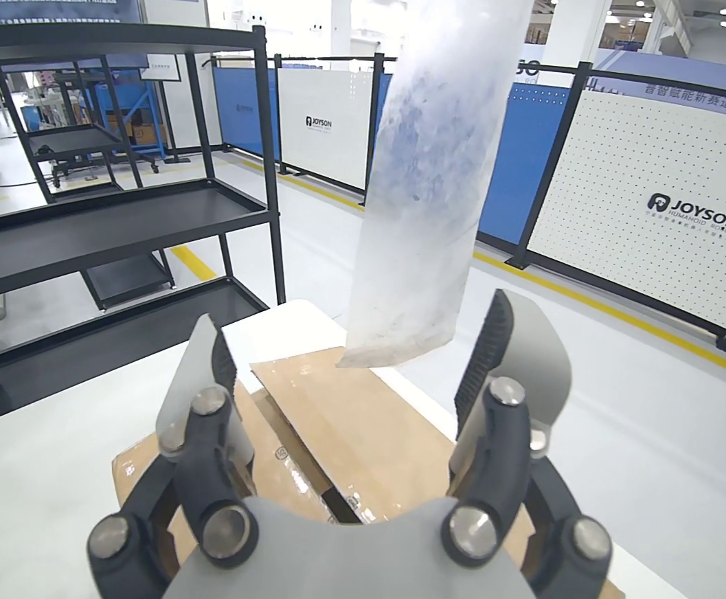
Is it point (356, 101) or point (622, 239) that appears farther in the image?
point (356, 101)

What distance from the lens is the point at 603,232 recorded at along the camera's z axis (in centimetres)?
187.2

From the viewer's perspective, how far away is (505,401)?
0.259ft

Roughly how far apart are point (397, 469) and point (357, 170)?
3088mm

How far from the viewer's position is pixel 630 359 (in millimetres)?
1520

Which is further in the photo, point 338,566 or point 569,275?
point 569,275

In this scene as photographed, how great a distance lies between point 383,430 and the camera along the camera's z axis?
281 mm

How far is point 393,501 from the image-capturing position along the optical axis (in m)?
0.225

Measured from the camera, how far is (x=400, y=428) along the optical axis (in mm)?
288

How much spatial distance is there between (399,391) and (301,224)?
218.5 centimetres

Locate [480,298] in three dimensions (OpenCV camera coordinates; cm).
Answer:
(64.6, 1.7, 185.4)

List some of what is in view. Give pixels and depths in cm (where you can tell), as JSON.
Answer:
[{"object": "sheet", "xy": [437, 155]}, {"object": "cardboard box", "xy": [363, 424], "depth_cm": 28.0}, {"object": "black metal shelf rack", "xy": [108, 223], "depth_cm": 66.4}]

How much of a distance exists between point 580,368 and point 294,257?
5.422 feet

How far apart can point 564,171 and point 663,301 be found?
0.910 m

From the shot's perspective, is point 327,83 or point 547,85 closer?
point 547,85

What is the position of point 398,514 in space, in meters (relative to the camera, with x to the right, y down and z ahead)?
(0.022, 0.141, 0.218)

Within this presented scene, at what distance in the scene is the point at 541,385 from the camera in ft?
0.270

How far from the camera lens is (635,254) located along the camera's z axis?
1784 millimetres
